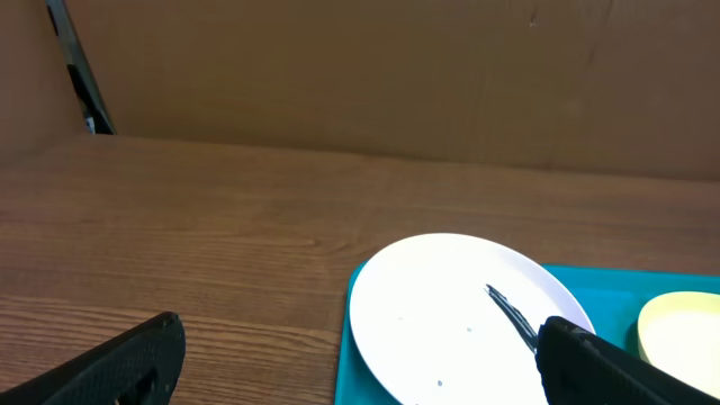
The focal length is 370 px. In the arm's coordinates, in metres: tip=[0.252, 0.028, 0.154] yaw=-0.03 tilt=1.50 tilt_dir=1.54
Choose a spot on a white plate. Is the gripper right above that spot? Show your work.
White plate: at (450, 304)
Going straight down, the gripper lands: below the picture
Offset right in the picture ≈ 0.088 m
Offset up in the picture ≈ 0.166 m
Picture right, in the arm's axes = (cos(yaw), sin(yaw)) = (cos(-0.03), sin(-0.03)) = (1.000, -0.030)
Picture up, in the arm's axes = (-sin(yaw), cos(yaw)) = (0.030, 1.000)
Move = offset right × picture right + offset up × picture up = 0.088 × (1.000, -0.030) + 0.166 × (0.030, 1.000) = (0.093, 0.163) m
Target = tip + move = (0.252, 0.028) + (0.093, 0.163) = (0.345, 0.191) m
Distance to move = √(0.093² + 0.163²) = 0.188 m
Lined up (within 0.02 m)? 0.188 ≥ 0.02, so no
